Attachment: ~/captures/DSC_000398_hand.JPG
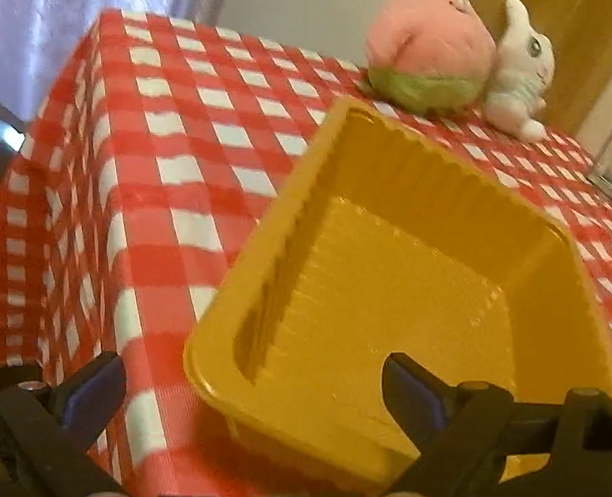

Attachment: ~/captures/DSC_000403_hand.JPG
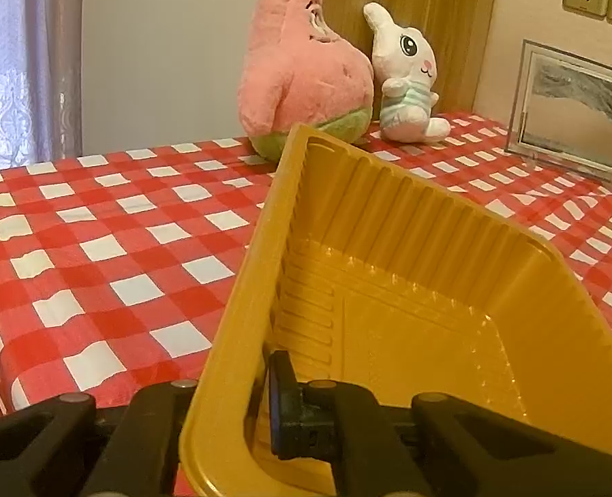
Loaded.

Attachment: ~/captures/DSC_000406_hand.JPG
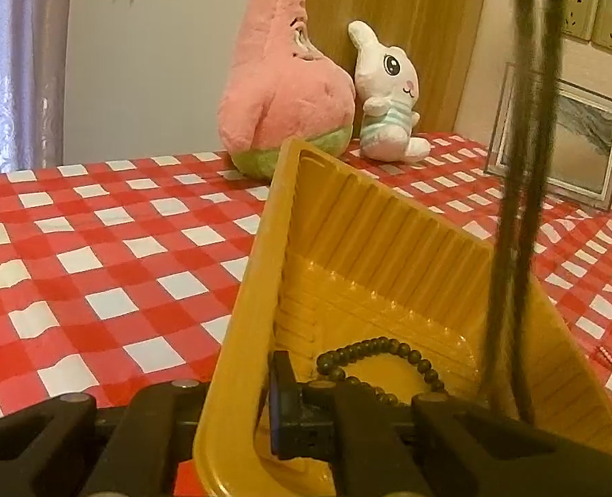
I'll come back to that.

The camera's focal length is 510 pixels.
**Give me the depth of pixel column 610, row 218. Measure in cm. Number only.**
67.6

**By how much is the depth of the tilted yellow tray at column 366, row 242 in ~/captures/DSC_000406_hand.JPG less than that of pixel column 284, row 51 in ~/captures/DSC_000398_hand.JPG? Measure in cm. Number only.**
22.6

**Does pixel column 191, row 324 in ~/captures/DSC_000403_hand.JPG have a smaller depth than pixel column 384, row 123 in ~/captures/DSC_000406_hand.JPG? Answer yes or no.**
Yes.

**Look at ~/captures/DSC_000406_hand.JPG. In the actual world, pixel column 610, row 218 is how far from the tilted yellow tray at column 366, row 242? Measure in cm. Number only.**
54.7

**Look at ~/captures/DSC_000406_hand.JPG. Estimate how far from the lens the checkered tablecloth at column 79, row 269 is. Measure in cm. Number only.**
33.0

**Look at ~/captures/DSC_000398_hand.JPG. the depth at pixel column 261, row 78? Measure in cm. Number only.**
47.7

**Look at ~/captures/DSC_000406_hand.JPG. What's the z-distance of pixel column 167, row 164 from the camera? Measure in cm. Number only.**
53.6

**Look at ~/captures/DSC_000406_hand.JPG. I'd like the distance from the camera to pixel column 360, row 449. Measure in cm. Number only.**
7.5

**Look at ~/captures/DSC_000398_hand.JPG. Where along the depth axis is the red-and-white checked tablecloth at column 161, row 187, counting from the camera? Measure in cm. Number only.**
29.2

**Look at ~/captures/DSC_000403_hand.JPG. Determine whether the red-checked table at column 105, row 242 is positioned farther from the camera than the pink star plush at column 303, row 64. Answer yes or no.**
No.

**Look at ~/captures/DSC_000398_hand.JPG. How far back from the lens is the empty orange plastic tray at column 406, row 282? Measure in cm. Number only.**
33.0

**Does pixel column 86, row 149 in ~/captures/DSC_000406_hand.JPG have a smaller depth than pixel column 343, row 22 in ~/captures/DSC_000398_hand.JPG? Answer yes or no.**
No.

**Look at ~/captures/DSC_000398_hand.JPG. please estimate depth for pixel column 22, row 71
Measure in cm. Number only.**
123.9

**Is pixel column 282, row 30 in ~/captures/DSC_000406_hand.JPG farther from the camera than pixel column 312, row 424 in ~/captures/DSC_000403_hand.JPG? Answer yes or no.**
Yes.

